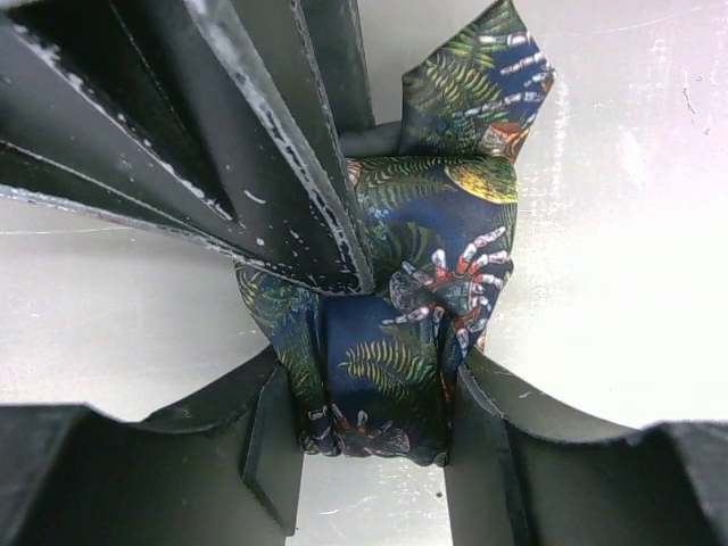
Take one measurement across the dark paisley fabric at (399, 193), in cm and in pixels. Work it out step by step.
Actual size ≈ 10.6 cm
Endpoints: (310, 451), (454, 38)
Size in pixels = √((454 - 310)² + (451 - 38)²) = 437 px
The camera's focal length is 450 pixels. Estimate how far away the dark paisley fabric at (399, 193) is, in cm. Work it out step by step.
Depth = focal length × actual size / size in pixels = 450 × 10.6 / 437 = 10.9 cm
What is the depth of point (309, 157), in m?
0.071
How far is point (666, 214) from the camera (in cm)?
14.2
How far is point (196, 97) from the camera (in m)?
0.063
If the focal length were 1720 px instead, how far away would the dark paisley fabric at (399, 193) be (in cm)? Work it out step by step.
Depth = focal length × actual size / size in pixels = 1720 × 10.6 / 437 = 41.7 cm
